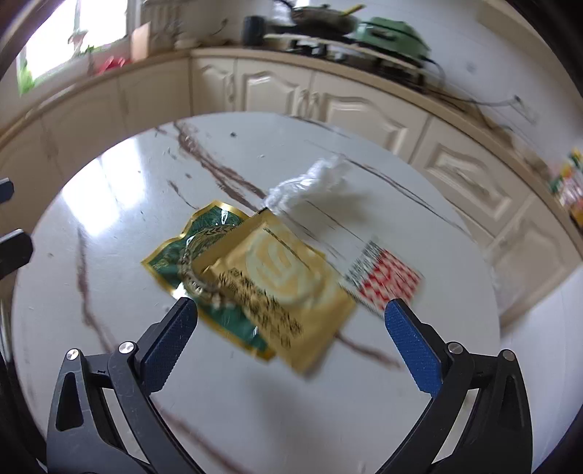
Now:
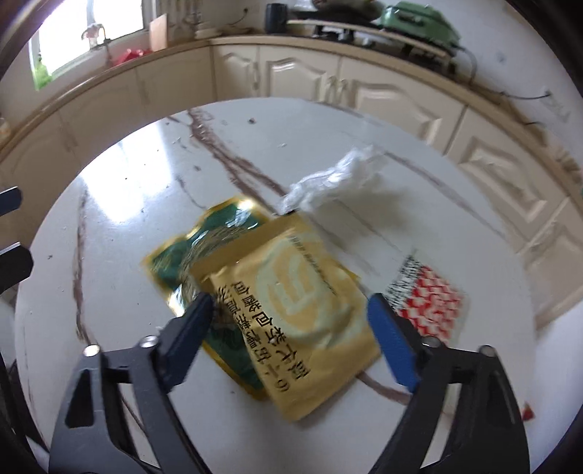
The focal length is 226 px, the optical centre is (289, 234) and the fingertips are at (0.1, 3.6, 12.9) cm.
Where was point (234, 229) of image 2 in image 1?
[222, 226]
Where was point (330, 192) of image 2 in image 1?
[303, 194]
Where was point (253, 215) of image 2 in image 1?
[235, 214]
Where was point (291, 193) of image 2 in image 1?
[271, 195]
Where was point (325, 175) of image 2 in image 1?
[298, 180]
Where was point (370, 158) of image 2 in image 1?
[336, 165]
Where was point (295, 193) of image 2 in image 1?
[275, 195]
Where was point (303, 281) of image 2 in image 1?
[283, 260]
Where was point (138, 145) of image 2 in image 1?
[131, 154]
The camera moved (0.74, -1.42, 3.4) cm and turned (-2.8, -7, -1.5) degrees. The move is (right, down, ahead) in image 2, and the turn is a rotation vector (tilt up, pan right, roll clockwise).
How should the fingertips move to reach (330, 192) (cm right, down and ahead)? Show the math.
Match in image 1: (303, 194)
Lens distortion: small
Corrected for the turn = (303, 194) rotated by (2.8, 7, 1.5) degrees = (333, 183)
Disparity in y = 183 - 192 = -9 px, too small to triangulate
Depth ≈ 15.8 cm
Right of the camera = (x - centre x) * depth / focal length = (330 - 289) * 15.8 / 226 = 2.9 cm
Down from the camera = (y - centre y) * depth / focal length = (192 - 234) * 15.8 / 226 = -2.9 cm
From the fingertips = (right, down, depth) - fingertips = (2.9, -2.9, 15.8) - (0.1, 3.6, 12.9) = (2.8, -6.5, 2.9) cm
Between the fingers? no
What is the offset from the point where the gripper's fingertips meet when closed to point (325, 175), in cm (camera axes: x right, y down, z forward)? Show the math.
Match in image 1: (298, 180)
Lens distortion: small
Corrected for the turn = (298, 180) rotated by (2.8, 7, 1.5) degrees = (328, 168)
Disparity in y = 168 - 175 = -7 px, too small to triangulate
Depth ≈ 16.2 cm
Right of the camera ≈ 2.7 cm
Down from the camera ≈ -4.4 cm
From the fingertips = (right, down, depth) - fingertips = (2.7, -4.4, 16.2) - (0.1, 3.6, 12.9) = (2.6, -8.0, 3.3) cm
Between the fingers? no
